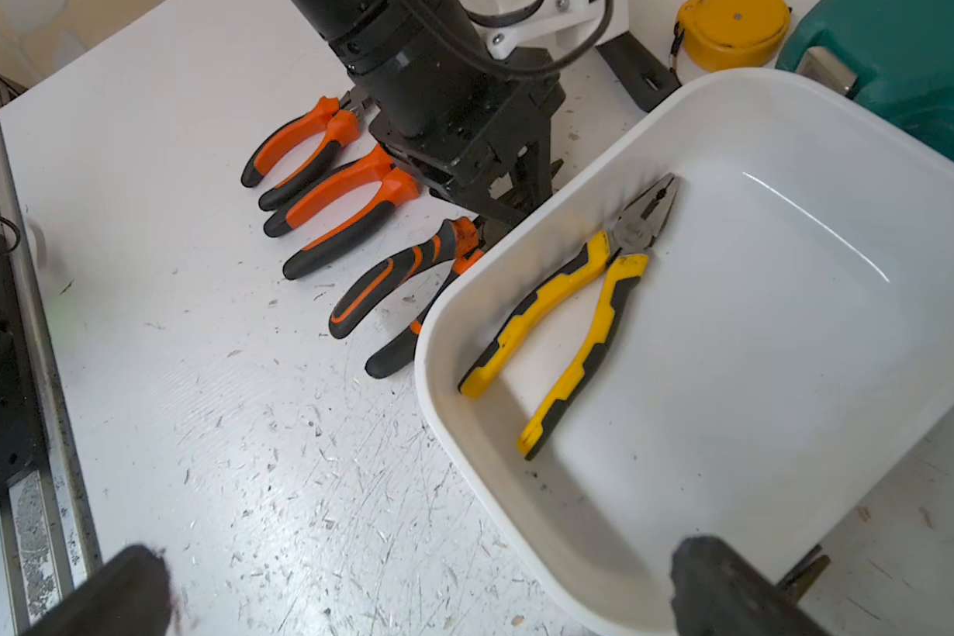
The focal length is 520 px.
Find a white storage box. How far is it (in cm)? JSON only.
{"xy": [782, 349], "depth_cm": 27.0}
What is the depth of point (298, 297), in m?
0.345
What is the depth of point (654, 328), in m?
0.287
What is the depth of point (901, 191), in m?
0.243
